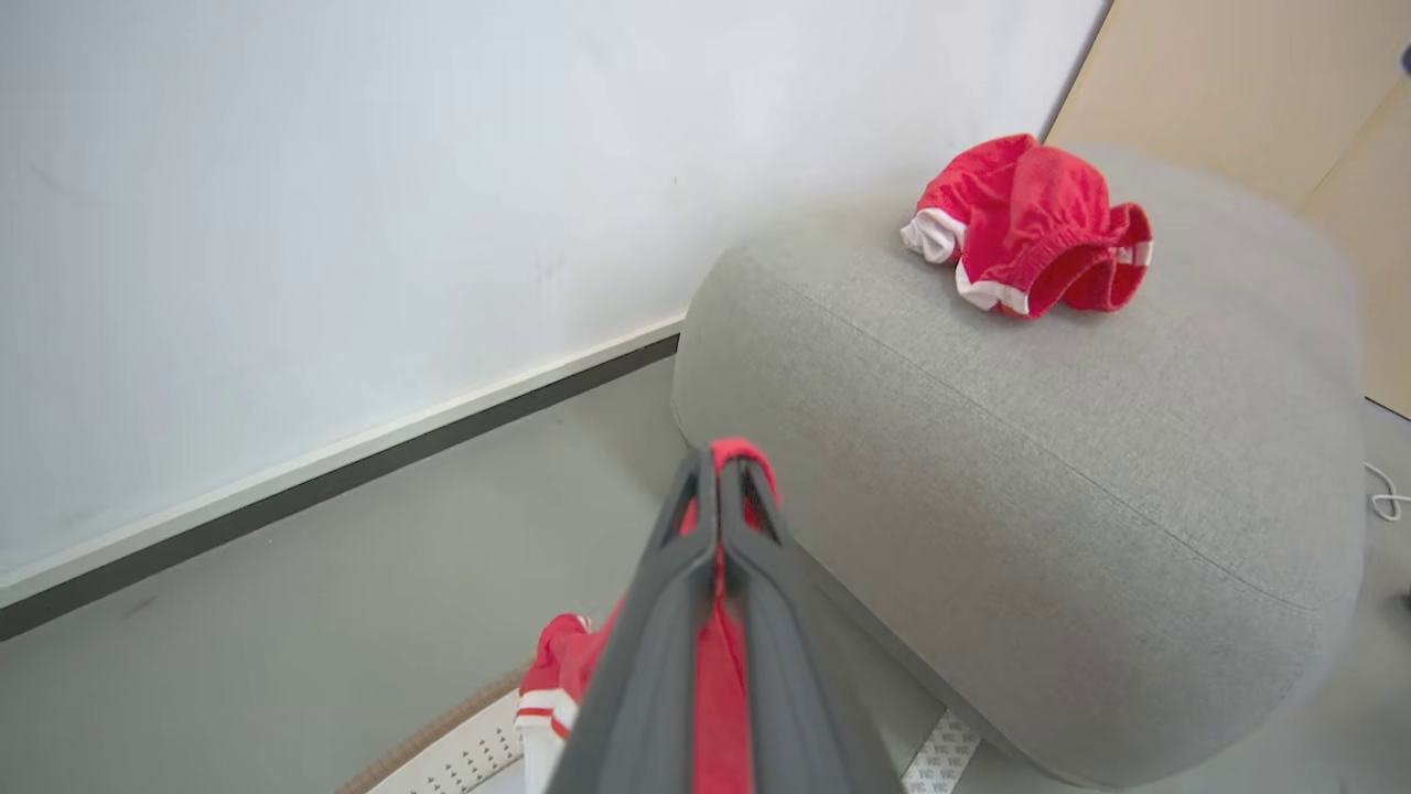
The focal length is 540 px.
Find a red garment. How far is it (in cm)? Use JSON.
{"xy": [1016, 213], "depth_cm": 38.4}
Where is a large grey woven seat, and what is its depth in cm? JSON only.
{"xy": [1070, 478], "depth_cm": 35.0}
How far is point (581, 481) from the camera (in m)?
0.690
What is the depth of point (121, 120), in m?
0.330
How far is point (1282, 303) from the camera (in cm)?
47.2
